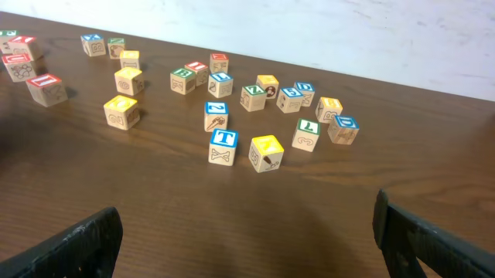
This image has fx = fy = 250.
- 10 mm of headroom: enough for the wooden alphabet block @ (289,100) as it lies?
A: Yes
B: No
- B
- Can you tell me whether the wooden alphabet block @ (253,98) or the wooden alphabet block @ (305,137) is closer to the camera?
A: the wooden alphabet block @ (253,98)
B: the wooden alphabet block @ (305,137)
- B
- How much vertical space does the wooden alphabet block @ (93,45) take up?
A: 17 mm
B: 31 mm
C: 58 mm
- B
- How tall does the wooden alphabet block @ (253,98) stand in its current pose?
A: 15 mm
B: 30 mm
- B
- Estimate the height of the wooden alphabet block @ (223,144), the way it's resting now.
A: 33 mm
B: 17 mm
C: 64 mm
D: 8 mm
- A
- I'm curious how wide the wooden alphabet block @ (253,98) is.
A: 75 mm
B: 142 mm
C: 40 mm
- C
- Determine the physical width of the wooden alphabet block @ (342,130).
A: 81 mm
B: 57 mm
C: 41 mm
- C
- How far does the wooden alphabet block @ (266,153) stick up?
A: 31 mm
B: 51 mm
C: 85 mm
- A
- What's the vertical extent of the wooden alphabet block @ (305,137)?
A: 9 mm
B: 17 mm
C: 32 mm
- C
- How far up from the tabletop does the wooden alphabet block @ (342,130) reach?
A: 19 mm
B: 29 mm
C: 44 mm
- B
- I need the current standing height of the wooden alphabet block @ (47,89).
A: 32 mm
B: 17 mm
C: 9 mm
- A
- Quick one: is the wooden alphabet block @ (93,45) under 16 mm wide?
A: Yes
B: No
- B
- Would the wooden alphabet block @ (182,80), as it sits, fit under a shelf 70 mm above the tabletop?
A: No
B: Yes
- B
